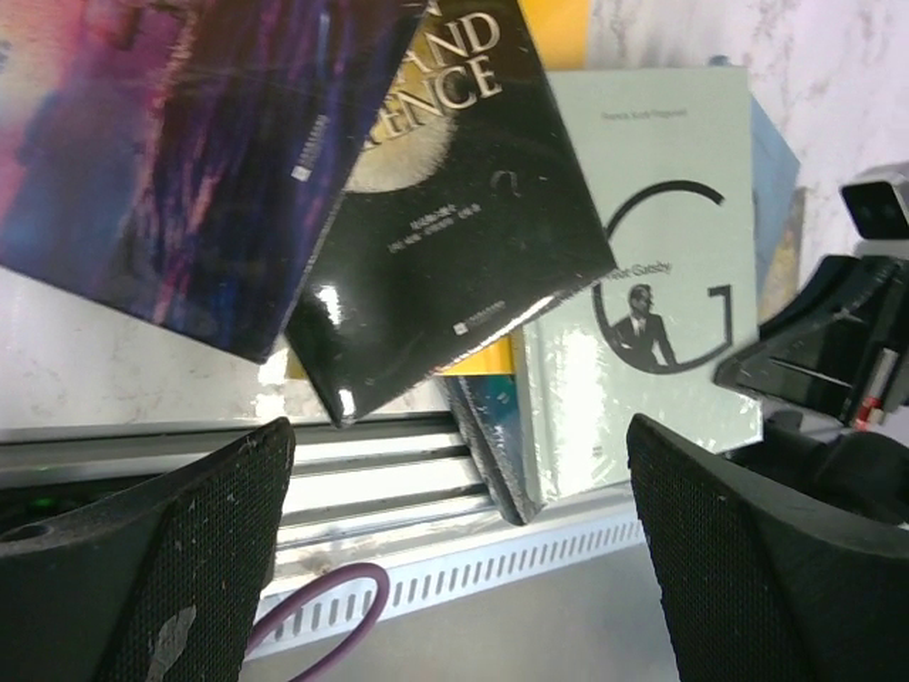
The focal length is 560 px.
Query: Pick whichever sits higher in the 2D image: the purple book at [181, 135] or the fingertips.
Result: the purple book at [181, 135]
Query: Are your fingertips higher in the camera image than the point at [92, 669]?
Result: yes
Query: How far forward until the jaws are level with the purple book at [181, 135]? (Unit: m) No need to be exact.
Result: 0.09m
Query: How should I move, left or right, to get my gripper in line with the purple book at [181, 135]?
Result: left
